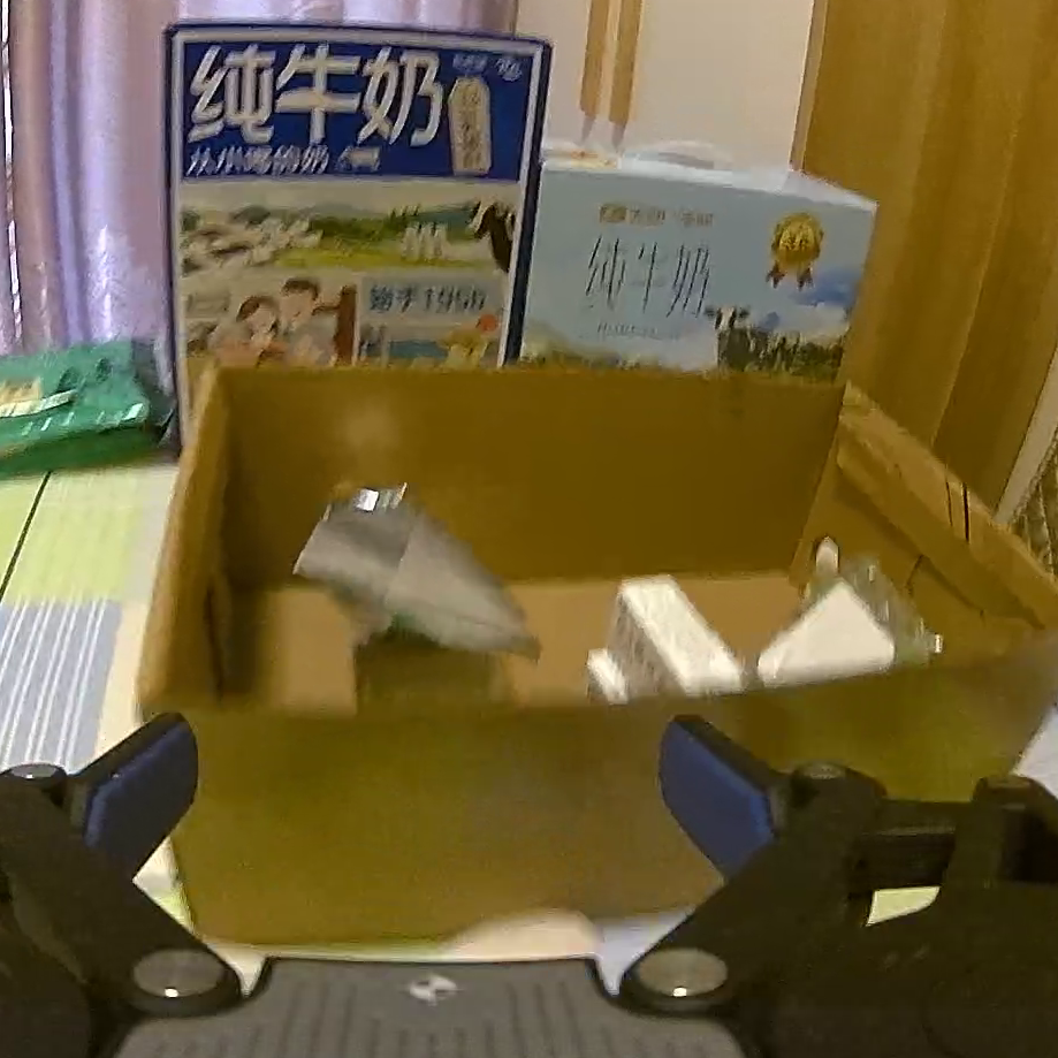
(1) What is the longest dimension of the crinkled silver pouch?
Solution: Roughly 8.0 cm
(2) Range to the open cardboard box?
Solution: Roughly 23.4 cm
